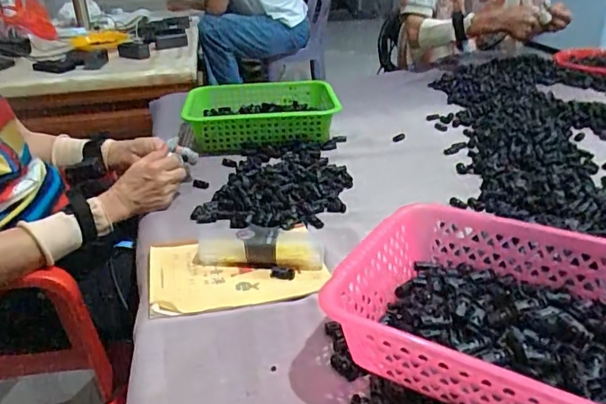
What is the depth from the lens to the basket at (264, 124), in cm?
101.6
